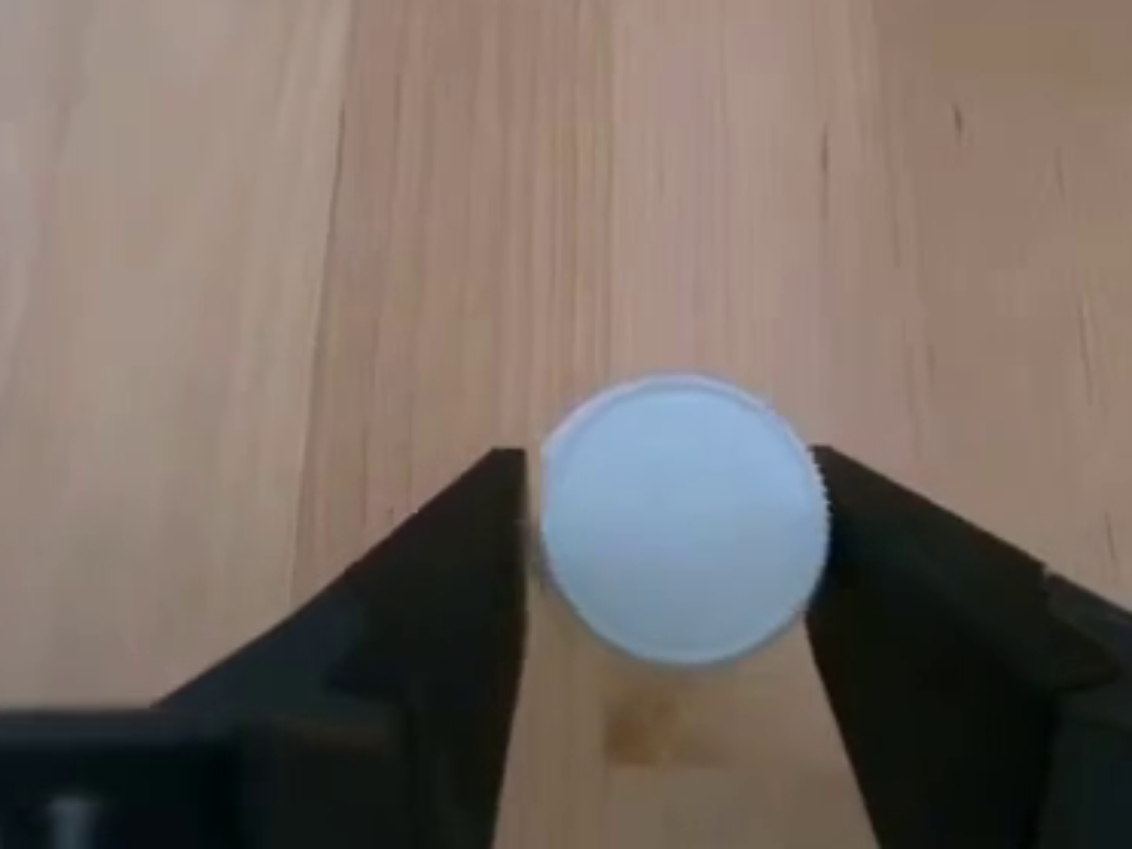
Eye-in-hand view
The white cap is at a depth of 3.5 inches.
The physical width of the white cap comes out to 1.0 inches.
